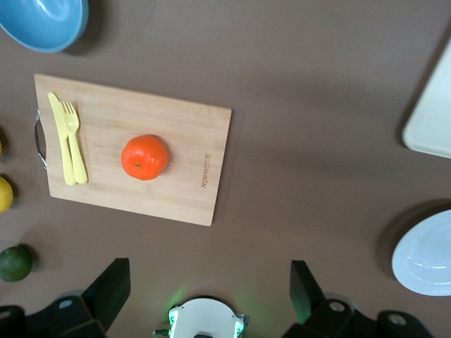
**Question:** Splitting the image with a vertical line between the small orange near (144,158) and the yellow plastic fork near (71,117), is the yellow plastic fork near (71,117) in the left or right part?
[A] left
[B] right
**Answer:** A

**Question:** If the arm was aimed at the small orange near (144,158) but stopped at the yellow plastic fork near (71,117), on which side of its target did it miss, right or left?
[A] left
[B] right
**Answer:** A

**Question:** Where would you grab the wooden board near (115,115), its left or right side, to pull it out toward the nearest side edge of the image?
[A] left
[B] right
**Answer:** A

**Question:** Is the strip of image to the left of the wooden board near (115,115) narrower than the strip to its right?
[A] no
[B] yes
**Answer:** B

